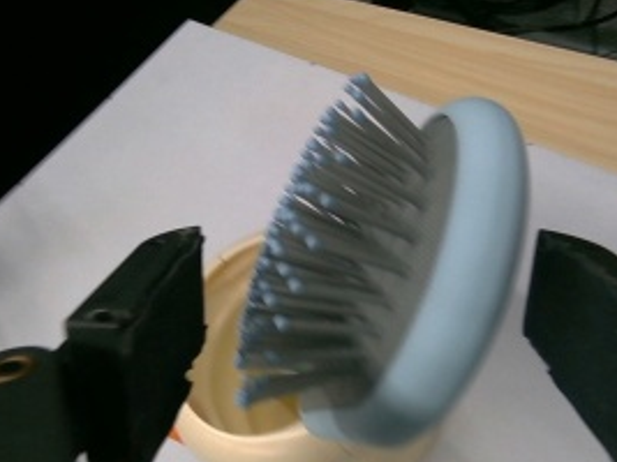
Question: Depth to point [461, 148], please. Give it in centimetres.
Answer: 8.3

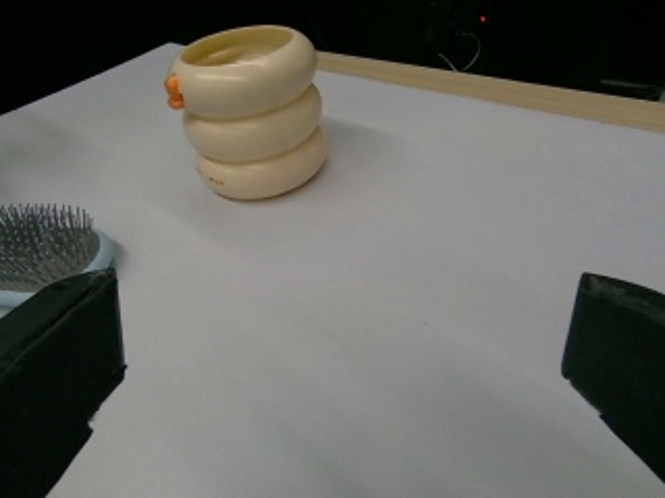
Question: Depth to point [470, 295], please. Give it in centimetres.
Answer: 24.6

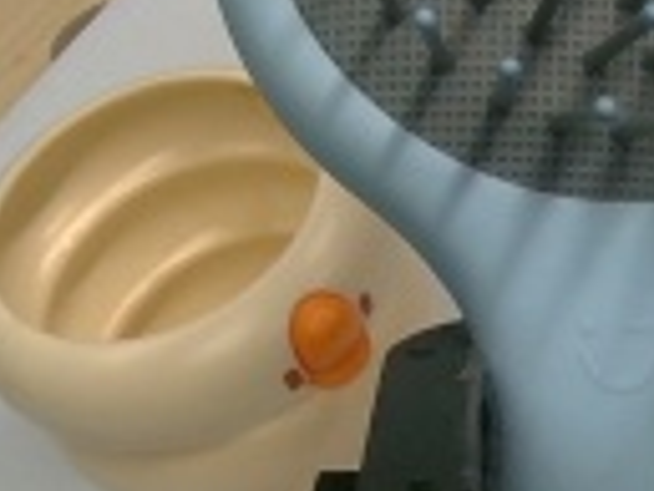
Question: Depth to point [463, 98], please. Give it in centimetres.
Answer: 8.7

